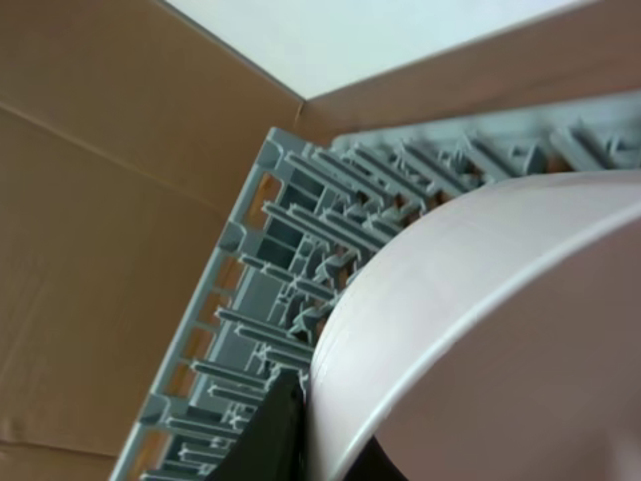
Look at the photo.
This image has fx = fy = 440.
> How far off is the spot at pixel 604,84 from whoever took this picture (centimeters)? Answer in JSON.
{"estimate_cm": 28.6}
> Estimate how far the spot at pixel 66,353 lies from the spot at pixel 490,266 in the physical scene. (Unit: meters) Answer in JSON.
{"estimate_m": 0.616}
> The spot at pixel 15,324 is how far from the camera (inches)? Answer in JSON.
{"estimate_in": 20.3}
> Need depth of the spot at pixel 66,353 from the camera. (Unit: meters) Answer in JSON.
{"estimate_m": 0.549}
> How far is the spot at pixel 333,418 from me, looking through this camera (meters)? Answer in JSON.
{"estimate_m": 0.069}
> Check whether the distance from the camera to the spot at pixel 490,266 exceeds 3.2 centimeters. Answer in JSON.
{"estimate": true}
